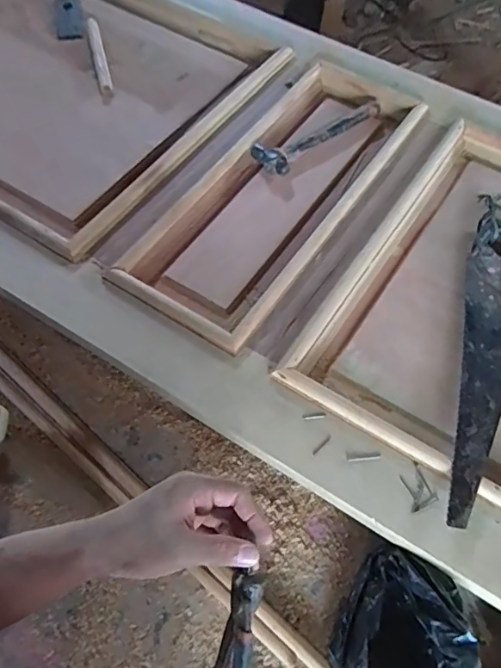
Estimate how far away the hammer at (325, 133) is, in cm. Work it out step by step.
Edges: (251, 157), (380, 110)
Physical size across the line of sight ≈ 22.6 cm
Size in the image = √((380 - 251)² + (157 - 110)²) = 137 px
Focal length ≈ 500 px
Depth = focal length × physical size / size in the image = 500 × 22.6 / 137 = 82.5 cm
